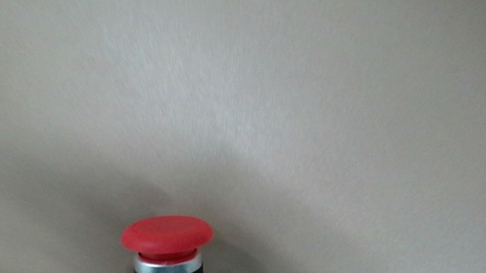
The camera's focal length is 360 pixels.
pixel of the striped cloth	not in this picture
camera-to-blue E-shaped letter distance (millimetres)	not in frame
